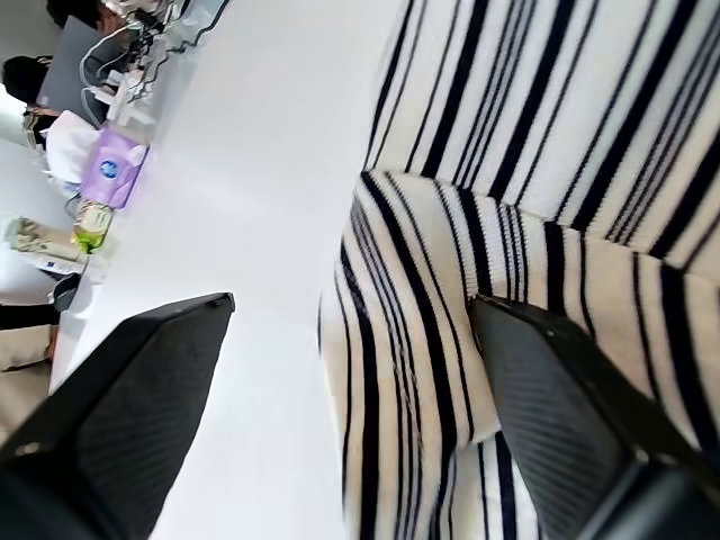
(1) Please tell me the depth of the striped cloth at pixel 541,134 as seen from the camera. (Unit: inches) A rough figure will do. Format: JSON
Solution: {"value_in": 4}
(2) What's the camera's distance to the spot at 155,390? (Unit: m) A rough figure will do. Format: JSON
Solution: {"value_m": 0.06}
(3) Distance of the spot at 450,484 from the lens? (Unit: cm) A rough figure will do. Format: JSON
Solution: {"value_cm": 9}
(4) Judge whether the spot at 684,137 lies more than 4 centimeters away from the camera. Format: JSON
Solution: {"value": true}
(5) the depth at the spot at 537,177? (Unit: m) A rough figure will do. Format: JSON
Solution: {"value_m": 0.10}
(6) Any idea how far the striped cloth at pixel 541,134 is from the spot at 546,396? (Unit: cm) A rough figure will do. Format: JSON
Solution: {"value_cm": 7}
